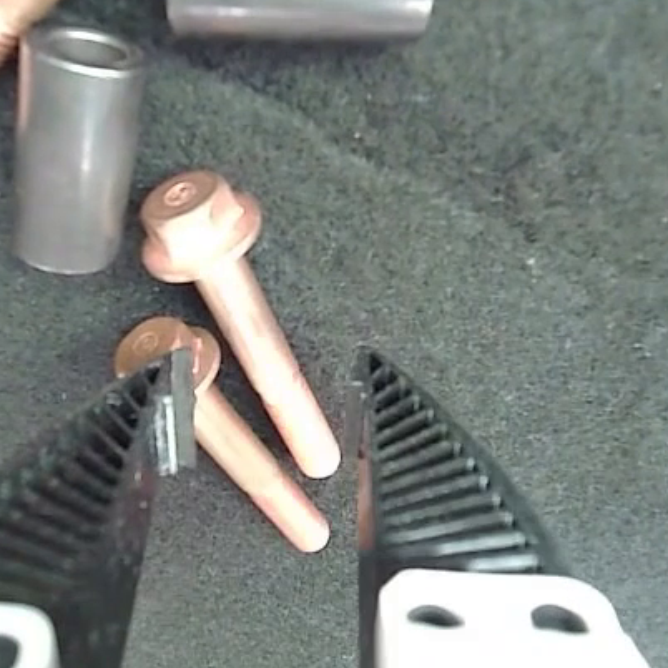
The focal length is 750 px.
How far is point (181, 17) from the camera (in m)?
0.106
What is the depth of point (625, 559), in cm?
16.3
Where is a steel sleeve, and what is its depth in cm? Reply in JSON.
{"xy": [78, 153], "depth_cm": 11.5}
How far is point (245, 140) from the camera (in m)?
0.125
